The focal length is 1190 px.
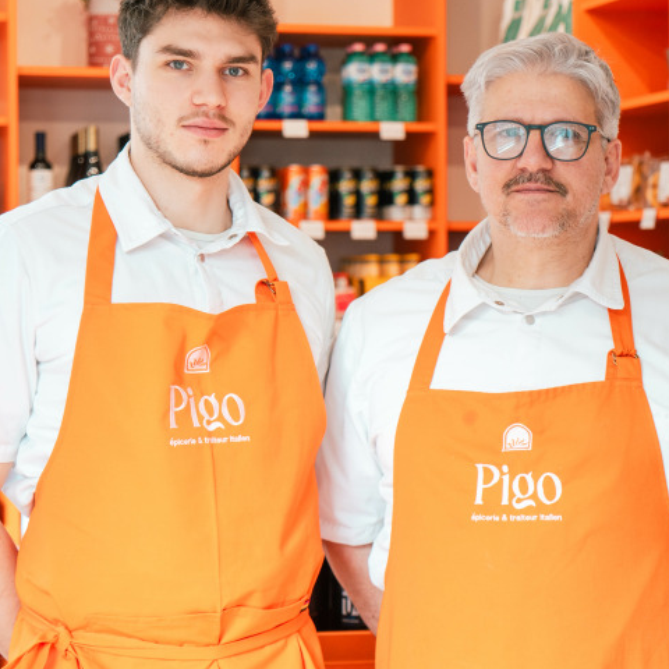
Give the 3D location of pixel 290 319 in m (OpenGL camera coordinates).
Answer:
(-0.08, 0.03, -2.05)

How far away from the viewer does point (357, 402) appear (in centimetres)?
210

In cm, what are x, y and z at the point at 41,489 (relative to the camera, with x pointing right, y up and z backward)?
(-46, -24, -188)

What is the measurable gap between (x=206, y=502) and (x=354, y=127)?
8.93ft

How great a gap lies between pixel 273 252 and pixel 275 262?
2cm

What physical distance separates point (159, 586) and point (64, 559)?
0.51 ft

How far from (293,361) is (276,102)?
2.53 metres

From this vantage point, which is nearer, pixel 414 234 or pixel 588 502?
pixel 588 502

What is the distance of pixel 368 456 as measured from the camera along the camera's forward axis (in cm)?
212

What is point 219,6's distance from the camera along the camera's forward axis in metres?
1.96

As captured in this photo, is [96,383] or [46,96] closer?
[96,383]

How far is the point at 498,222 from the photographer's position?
6.45 feet

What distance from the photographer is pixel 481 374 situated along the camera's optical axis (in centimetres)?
196

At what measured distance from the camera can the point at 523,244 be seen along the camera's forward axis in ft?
6.47

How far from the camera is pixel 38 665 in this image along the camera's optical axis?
1.87 metres

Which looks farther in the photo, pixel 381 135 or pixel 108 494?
pixel 381 135

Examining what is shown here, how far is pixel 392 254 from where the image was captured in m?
4.65

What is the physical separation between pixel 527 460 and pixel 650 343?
0.29 metres

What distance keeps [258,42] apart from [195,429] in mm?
669

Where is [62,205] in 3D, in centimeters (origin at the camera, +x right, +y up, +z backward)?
(-46, 22, -200)

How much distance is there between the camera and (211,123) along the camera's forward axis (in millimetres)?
1944
